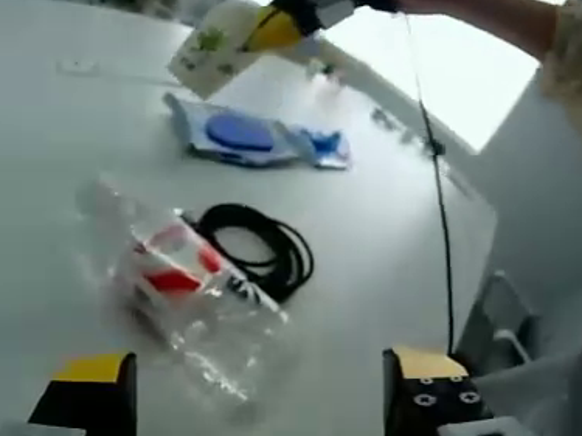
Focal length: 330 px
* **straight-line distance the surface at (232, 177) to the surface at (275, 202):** 58 mm.
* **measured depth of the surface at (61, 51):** 388 mm.
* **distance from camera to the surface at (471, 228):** 884 mm.
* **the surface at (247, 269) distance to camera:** 254 mm.
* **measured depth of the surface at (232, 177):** 370 mm.
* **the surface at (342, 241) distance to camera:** 400 mm.
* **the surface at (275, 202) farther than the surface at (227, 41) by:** 132 mm.
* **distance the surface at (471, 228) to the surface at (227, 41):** 887 mm.
